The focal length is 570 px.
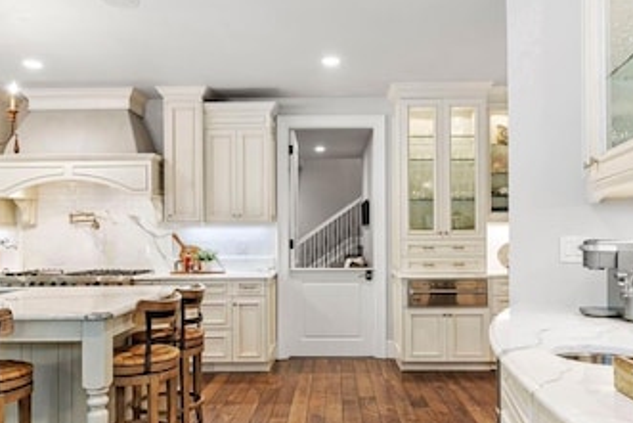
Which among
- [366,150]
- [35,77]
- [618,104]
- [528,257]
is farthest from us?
[366,150]

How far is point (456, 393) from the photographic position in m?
4.47

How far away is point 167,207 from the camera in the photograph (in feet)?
17.9

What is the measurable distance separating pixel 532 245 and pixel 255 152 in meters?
3.37

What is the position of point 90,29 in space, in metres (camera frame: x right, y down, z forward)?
(-1.55, -1.24, 3.95)

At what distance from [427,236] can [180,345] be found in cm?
273

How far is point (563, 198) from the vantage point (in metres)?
2.56

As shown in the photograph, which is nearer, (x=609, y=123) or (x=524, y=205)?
(x=609, y=123)

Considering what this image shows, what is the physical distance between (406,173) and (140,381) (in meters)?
3.32

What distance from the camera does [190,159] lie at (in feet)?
17.8

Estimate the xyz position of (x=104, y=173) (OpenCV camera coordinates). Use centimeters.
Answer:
(-198, -35, 531)

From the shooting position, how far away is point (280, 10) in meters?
3.66

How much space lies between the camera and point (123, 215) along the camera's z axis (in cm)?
584

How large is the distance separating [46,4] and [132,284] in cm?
253

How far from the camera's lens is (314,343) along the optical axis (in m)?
5.77

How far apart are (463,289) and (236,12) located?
10.3ft

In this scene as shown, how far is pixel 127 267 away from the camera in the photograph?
5816mm

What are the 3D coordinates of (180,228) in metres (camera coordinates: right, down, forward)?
(-1.40, 0.18, 5.83)

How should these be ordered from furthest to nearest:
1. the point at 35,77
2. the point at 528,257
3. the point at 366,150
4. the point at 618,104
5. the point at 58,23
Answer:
the point at 366,150
the point at 35,77
the point at 58,23
the point at 528,257
the point at 618,104

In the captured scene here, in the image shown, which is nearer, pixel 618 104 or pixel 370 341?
pixel 618 104

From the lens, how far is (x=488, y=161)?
537 cm

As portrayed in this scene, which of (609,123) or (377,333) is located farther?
(377,333)

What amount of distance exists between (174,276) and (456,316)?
262cm
